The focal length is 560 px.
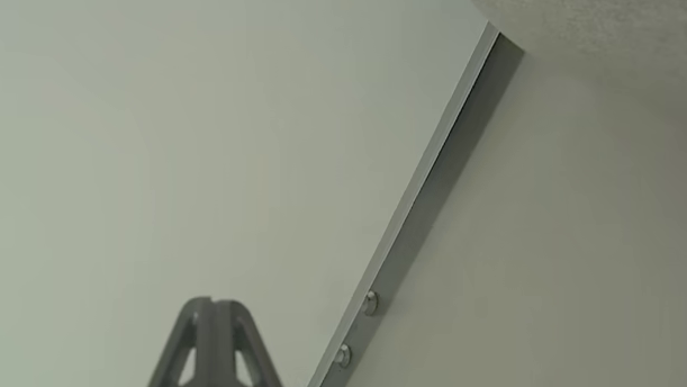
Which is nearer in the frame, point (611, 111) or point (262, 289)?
point (611, 111)

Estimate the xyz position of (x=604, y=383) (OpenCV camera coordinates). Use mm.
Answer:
(234, 175, 556)

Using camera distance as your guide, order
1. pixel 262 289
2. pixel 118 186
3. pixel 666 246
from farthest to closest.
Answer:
pixel 262 289
pixel 118 186
pixel 666 246

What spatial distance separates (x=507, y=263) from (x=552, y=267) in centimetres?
6.1

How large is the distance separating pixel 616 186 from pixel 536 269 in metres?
0.11

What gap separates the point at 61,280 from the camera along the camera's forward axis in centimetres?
63.4

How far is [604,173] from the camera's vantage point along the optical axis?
0.62 meters

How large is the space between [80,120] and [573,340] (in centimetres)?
55.4

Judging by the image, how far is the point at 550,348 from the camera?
0.61m

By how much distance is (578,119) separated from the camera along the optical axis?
2.194 feet

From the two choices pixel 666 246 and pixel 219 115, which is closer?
pixel 666 246

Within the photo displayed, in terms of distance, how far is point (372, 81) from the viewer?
68.3 cm

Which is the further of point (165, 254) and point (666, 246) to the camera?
point (165, 254)

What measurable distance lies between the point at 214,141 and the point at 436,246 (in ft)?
1.15

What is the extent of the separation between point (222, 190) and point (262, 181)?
51mm

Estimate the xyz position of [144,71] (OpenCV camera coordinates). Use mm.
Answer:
(-210, -133, 582)

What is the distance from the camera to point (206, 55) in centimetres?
60.1

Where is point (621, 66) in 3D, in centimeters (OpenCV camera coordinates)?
(12.8, -5.8, 31.1)

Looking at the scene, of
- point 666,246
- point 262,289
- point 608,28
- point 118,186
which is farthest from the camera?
point 262,289

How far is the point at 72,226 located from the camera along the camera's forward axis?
2.013ft

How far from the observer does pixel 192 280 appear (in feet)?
2.31

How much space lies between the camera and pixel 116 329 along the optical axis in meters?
0.69

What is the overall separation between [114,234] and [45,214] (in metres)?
0.09
